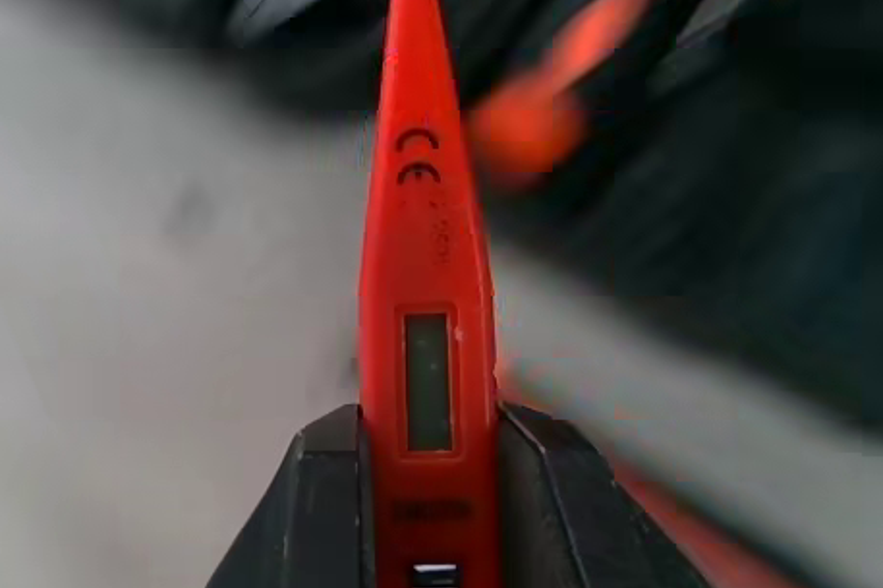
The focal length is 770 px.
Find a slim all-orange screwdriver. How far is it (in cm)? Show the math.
Pixel: (420, 343)
Edge pixels: (361, 350), (494, 344)
Size in the image = sqrt((494 - 361)^2 + (350 - 344)^2) = 133 px
True size: about 1.5 cm
Distance from the camera = focal length * true size / size in the image = 770 * 1.5 / 133 = 8.7 cm
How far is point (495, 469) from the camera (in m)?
0.087
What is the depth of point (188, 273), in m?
0.163
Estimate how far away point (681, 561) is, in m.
0.065
